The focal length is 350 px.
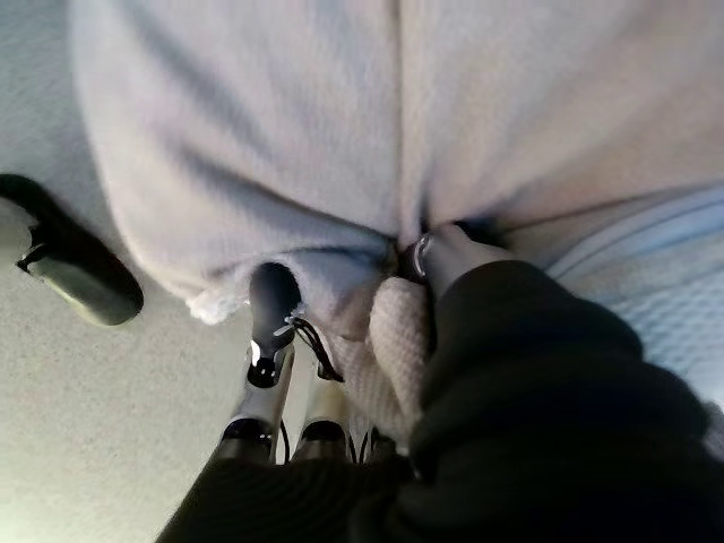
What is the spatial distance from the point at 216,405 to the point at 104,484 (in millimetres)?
164

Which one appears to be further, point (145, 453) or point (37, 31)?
point (145, 453)

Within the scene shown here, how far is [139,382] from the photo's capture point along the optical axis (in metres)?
0.40

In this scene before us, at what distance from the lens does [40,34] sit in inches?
12.04

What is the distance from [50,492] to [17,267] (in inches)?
10.88

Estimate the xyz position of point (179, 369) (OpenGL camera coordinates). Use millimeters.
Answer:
(-203, -110, -409)

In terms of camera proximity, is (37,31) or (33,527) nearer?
(37,31)

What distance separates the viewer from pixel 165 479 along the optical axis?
1.444 feet

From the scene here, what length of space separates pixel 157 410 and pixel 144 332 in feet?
0.33

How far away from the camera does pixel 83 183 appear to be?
340 mm

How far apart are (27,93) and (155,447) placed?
0.40 m

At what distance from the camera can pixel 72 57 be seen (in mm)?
314

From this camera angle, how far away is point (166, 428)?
42.4 cm

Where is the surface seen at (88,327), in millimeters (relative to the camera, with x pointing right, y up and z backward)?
(-284, -56, -377)

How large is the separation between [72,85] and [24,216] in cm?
13.3

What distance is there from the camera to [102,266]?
355mm

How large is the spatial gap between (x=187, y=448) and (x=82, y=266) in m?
0.25

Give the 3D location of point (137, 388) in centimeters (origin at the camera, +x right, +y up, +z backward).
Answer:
(-24.9, -13.1, -40.4)

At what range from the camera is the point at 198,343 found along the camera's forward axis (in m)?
0.41

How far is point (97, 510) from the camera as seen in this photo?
432 millimetres
